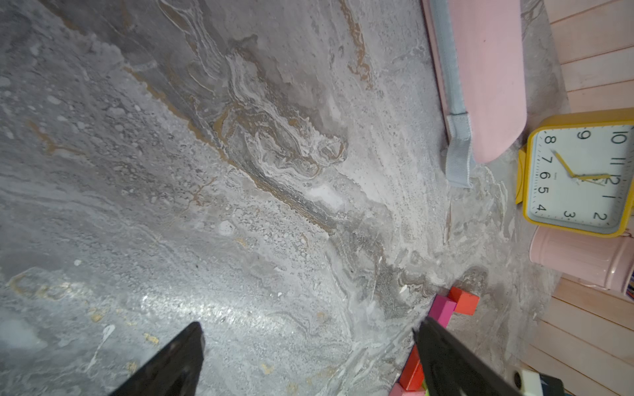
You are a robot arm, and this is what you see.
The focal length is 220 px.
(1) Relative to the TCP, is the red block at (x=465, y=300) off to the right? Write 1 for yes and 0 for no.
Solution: 1
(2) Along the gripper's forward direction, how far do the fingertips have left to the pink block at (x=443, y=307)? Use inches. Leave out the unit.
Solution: 5.4
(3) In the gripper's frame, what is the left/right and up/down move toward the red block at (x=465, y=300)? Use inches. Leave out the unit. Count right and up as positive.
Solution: 8.5, -6.6
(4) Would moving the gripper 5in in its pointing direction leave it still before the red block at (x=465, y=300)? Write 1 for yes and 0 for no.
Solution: 1
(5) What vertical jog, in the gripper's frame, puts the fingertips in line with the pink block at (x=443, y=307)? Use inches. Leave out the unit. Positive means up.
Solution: -6.1
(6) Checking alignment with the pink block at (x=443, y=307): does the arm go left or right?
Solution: right
